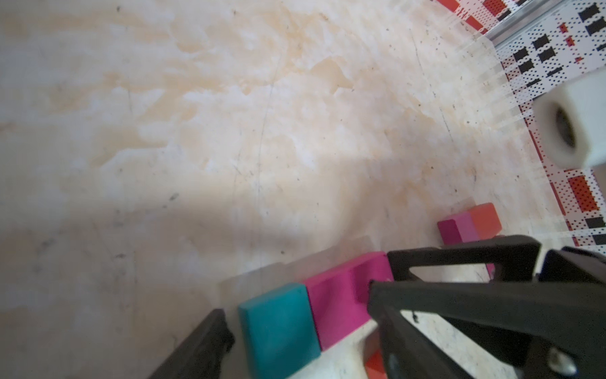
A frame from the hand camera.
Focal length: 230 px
Depth reading at the surface at (x=410, y=247)? A rough figure will do. -> Somewhere near 7 in.
What's the camera depth reading for the surface at (x=535, y=177)? A rough figure will do. -> It's 16 in away.
Depth of the surface at (x=56, y=357) from the viewer? A rough figure will do. -> That's 3 in.
How much extra distance from the camera does the surface at (x=282, y=248) have compared with the surface at (x=176, y=284)? A rough figure will do. -> About 1 in.
Pick the nearer of the surface at (x=465, y=100) and the surface at (x=78, y=155). -> Closer: the surface at (x=78, y=155)
